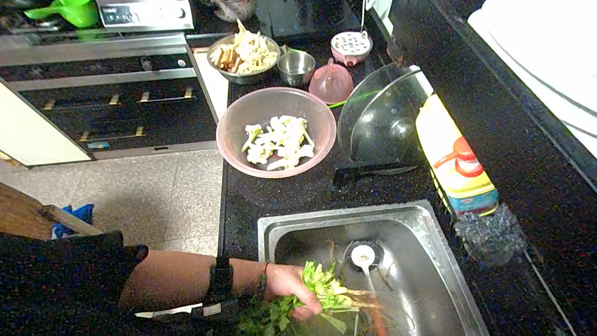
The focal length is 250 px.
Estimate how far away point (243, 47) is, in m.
0.891
